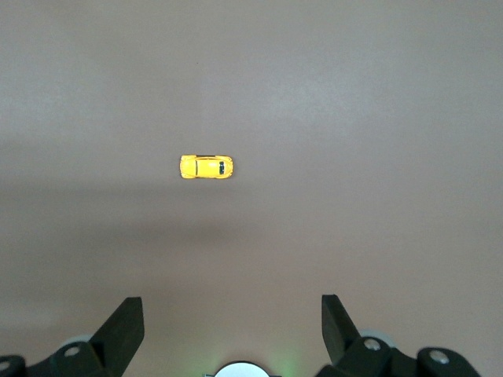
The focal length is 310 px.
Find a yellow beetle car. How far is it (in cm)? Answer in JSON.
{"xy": [194, 165], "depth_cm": 58.5}
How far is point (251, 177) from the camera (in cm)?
62.9
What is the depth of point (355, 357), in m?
0.099
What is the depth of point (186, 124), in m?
0.612
